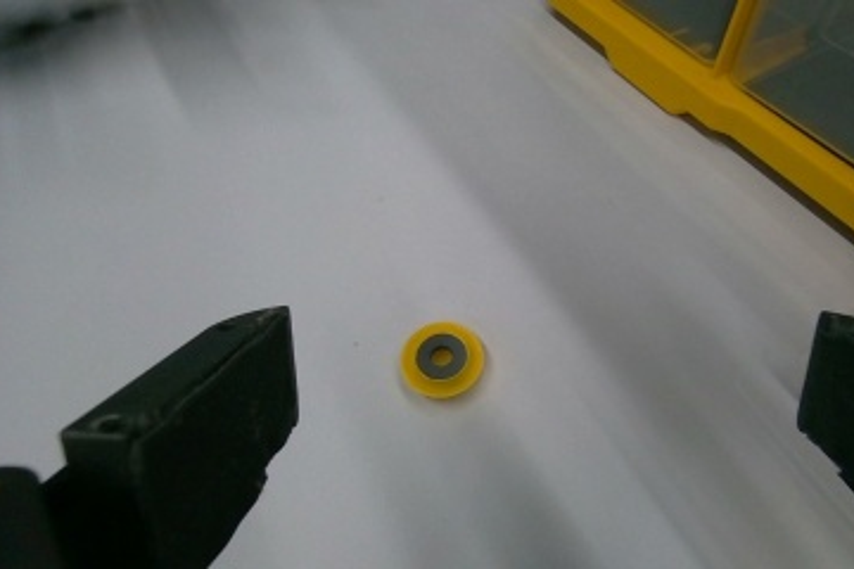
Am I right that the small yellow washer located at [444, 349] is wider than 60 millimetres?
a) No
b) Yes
a
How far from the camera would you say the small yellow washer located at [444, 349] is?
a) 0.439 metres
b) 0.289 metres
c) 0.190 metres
c
